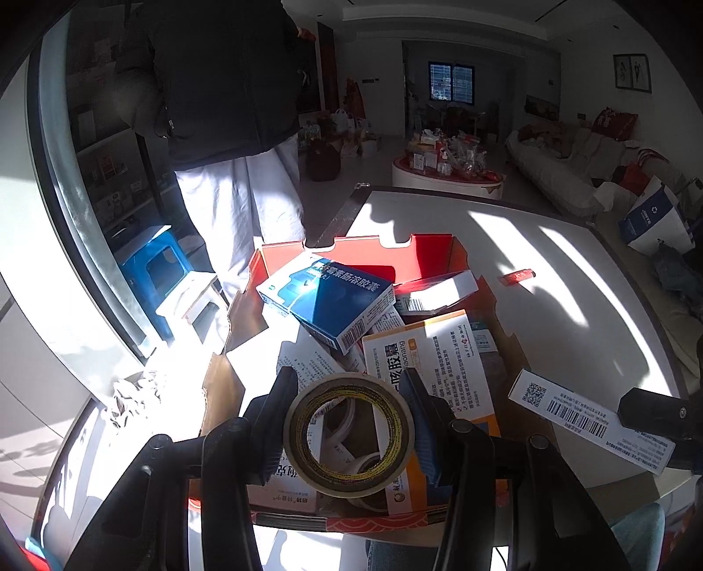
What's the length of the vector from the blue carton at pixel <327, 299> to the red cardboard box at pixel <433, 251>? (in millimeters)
Best guess: 147 mm.
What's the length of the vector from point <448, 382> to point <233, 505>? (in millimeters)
Best guess: 141 mm.
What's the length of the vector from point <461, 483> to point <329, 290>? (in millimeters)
Best guess: 205 mm.
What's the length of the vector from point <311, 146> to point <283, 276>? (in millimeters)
Best guess: 2653 mm.
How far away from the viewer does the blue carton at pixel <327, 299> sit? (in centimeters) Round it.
About 24 cm.
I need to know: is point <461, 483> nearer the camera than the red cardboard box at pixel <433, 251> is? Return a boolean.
True
